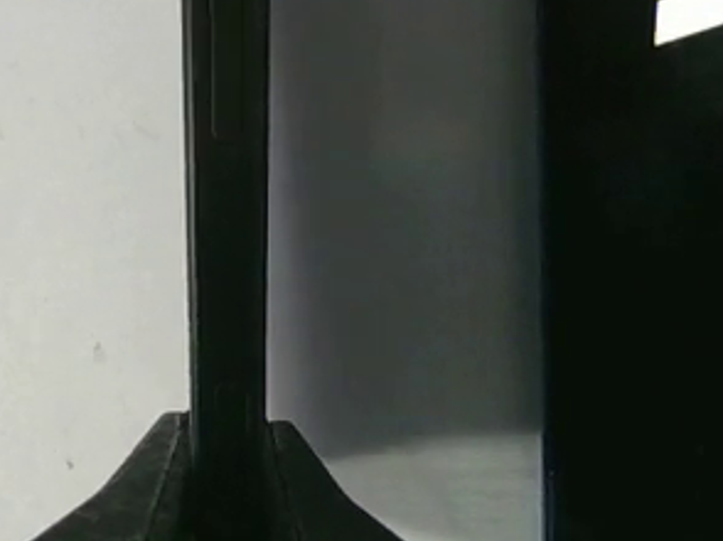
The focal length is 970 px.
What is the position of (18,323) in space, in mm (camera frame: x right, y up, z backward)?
(-81, -12, -222)

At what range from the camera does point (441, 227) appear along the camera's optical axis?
0.144m

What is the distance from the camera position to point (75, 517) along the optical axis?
95mm

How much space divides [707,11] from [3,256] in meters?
0.162

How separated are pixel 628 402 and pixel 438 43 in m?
0.054

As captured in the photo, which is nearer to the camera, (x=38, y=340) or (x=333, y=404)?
(x=333, y=404)

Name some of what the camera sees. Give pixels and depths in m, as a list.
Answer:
- thin dark phone [232, 97]: 0.097 m

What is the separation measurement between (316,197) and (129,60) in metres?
0.047

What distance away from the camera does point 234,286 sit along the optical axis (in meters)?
0.102

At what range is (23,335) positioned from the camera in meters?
0.222

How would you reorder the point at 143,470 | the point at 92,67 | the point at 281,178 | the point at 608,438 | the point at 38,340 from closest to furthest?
the point at 143,470 < the point at 608,438 < the point at 281,178 < the point at 92,67 < the point at 38,340

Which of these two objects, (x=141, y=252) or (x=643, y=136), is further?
(x=141, y=252)

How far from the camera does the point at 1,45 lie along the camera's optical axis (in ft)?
0.639

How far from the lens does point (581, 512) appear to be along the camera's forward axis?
139mm

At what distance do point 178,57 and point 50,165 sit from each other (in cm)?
4.8

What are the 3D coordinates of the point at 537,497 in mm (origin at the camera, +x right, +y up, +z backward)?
(26, -34, -148)

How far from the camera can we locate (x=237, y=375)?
10.4 centimetres

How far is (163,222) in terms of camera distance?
0.181 meters
